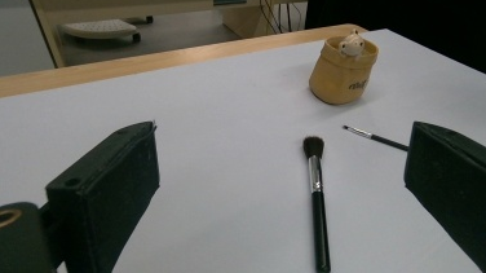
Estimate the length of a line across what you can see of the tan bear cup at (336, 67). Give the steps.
True size ≈ 7.4 cm
Endpoints: (318, 60), (367, 80)
Apparent size = √((367 - 318)² + (80 - 60)²) = 53 px
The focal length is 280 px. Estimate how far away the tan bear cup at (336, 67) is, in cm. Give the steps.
Distance from the camera = focal length · true size / apparent size = 280 · 7.4 / 53 = 39.1 cm
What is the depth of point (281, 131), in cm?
35.1
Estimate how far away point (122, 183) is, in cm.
7.2
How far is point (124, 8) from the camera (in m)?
1.353
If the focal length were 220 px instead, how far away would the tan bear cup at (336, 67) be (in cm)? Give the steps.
Distance from the camera = focal length · true size / apparent size = 220 · 7.4 / 53 = 30.7 cm
